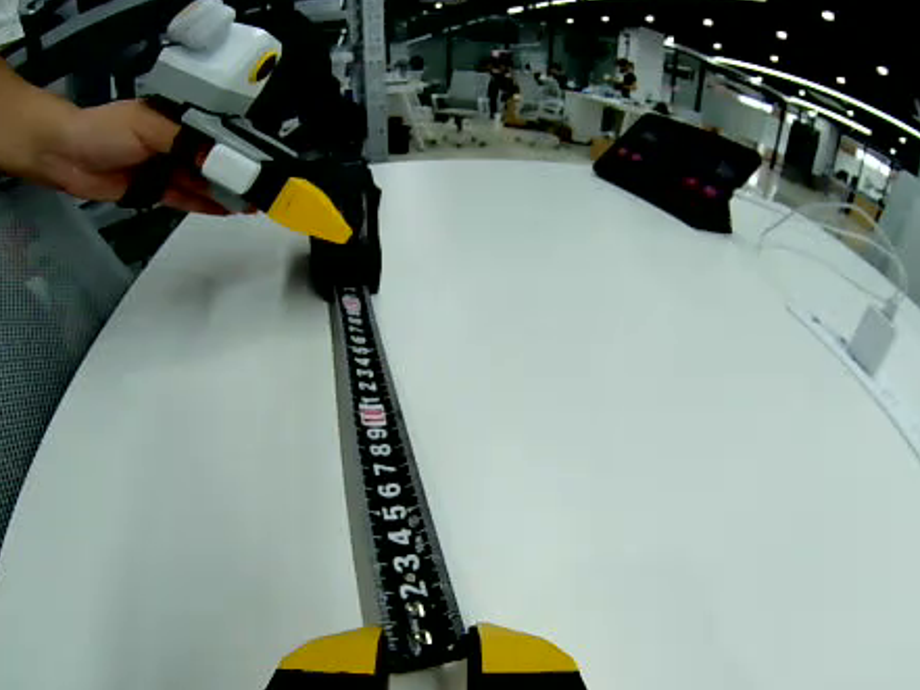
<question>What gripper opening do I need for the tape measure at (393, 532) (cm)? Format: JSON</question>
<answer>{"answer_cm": 2.7}</answer>
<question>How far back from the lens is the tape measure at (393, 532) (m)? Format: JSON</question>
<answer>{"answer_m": 0.144}</answer>
